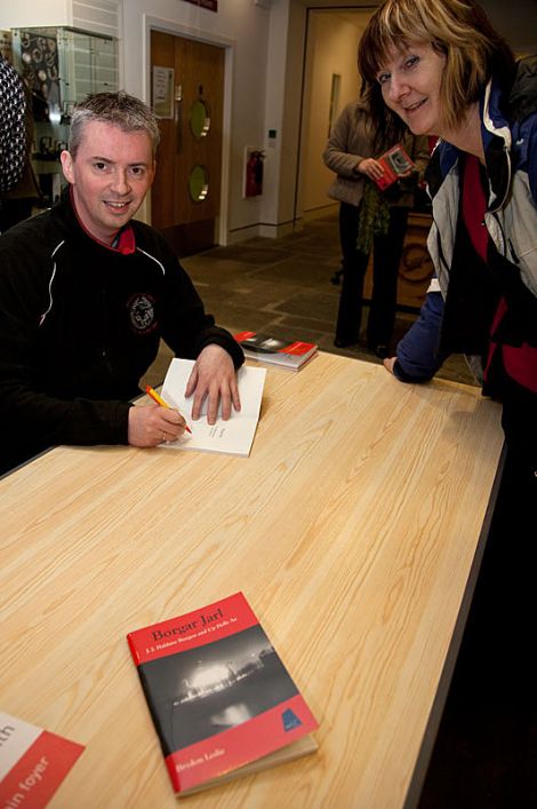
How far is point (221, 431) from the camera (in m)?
1.44
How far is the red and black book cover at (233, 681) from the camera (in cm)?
75.9
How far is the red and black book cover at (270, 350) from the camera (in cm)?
184.3
